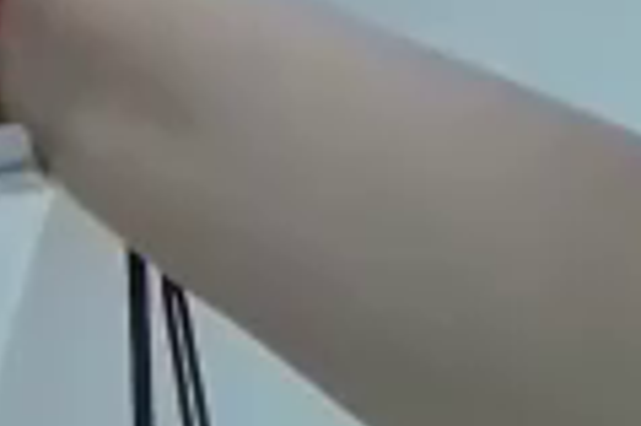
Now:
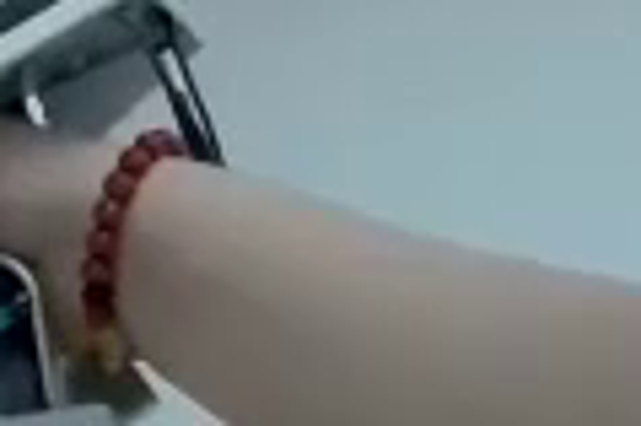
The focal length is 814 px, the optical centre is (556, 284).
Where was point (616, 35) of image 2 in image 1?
out of view
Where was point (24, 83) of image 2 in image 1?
moved
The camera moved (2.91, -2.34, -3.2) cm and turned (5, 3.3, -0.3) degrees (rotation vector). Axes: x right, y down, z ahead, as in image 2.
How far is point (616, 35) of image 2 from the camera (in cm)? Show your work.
Match in image 1: out of view, so can't triangulate
Depth by eye ≈ 86.7 cm
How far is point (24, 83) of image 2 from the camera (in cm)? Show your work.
Match in image 1: it moved, so can't triangulate
Depth by eye ≈ 22.6 cm
